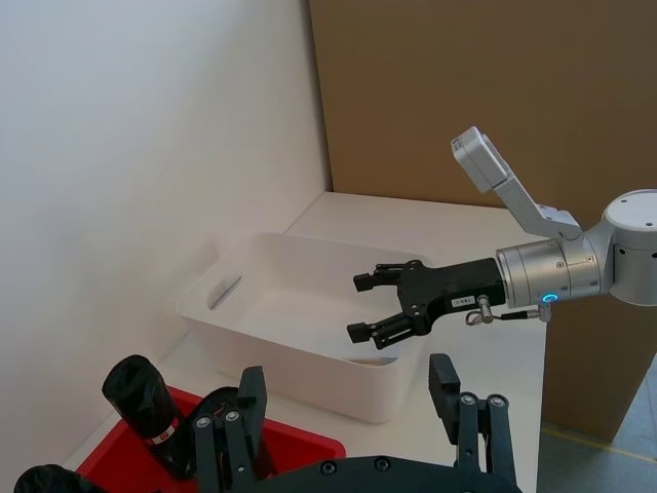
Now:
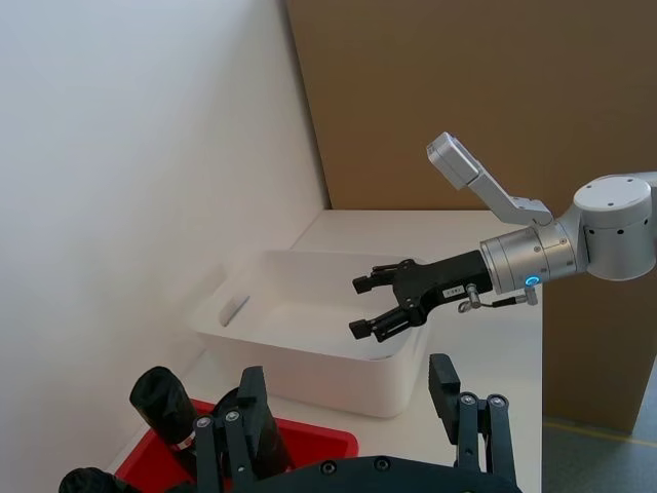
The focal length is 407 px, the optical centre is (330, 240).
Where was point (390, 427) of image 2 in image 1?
[380, 434]
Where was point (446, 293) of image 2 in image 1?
[454, 302]
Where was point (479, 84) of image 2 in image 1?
[504, 74]
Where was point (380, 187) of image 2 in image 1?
[386, 173]
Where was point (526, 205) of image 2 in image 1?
[553, 216]
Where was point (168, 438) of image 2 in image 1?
[143, 431]
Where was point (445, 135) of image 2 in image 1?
[473, 130]
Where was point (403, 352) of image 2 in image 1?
[402, 359]
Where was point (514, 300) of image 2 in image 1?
[526, 314]
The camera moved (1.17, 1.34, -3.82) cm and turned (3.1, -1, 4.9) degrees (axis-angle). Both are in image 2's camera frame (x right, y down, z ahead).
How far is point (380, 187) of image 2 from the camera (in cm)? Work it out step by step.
In image 1: (386, 173)
Lens distortion: small
With the camera's turn undone = (386, 173) rotated by (-3.1, 1, -4.9) degrees = (388, 190)
Shift in x = 388 − 380 = 8 px, too small to triangulate
Depth by eye ≈ 91.0 cm
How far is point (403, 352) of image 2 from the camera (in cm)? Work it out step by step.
In image 1: (402, 359)
Lens distortion: small
With the camera's turn undone = (402, 359) rotated by (-3.1, 1, -4.9) degrees = (422, 377)
Shift in y = 377 − 352 = 25 px
Pixels from centre = 377 − 240 = 137 px
Depth = (focal length × move down − pixels from centre × move ahead) / shift = (407 × 1.34 − 137 × (-3.82)) / 25 = (545.38 − (-523.34)) / 25 = 1068.72 / 25 = 42.7 cm
